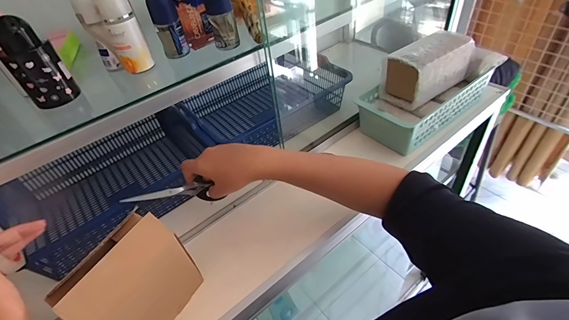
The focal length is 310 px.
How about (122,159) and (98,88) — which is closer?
(98,88)

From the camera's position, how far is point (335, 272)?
143.9 cm

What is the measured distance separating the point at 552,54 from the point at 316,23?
1.30 m

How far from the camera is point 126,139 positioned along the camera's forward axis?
2.247 ft

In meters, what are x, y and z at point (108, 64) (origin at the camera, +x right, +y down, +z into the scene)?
(-0.248, -0.134, 0.433)

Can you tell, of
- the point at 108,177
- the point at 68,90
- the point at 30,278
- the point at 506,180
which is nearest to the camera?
the point at 68,90

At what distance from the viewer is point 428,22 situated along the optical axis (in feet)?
5.25

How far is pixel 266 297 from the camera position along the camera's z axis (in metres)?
0.46

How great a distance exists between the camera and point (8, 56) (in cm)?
34.6

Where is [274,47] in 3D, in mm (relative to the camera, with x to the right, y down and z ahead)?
(-42, -488, 1341)

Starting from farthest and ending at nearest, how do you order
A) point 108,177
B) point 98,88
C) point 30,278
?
point 108,177, point 98,88, point 30,278

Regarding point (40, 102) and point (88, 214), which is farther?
point (88, 214)

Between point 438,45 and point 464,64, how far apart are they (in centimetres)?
7.3

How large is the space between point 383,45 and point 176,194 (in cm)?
84.9

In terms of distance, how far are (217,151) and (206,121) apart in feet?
1.10

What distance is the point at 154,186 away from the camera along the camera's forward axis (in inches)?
24.48

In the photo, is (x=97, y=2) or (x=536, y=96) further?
(x=536, y=96)

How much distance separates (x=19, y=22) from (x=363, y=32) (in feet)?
3.04

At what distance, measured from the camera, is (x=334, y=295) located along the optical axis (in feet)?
4.64

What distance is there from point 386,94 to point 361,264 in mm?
1025

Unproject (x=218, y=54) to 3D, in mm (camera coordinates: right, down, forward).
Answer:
(-97, -156, 457)

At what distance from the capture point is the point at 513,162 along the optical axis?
5.870 feet

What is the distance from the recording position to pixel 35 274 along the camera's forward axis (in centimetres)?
45.3
